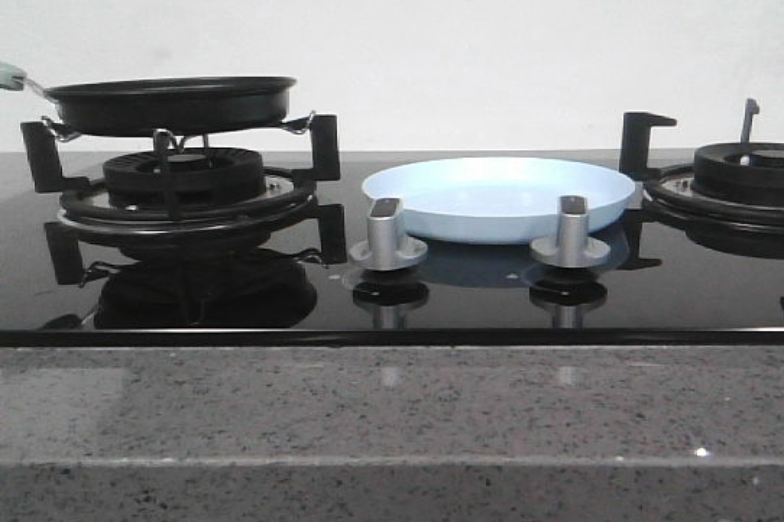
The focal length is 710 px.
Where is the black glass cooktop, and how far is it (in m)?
(469, 294), 0.861 m
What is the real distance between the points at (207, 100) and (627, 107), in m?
0.48
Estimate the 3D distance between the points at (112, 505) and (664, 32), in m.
0.71
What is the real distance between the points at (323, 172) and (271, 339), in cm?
26.6
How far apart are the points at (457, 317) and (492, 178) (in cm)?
31.9
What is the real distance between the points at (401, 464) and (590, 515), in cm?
6.6
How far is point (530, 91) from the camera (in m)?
0.76
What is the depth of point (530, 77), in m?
0.76
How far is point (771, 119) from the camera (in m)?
0.77
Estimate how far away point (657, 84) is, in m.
0.76
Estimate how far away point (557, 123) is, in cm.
77.3
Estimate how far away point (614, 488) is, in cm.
23.6
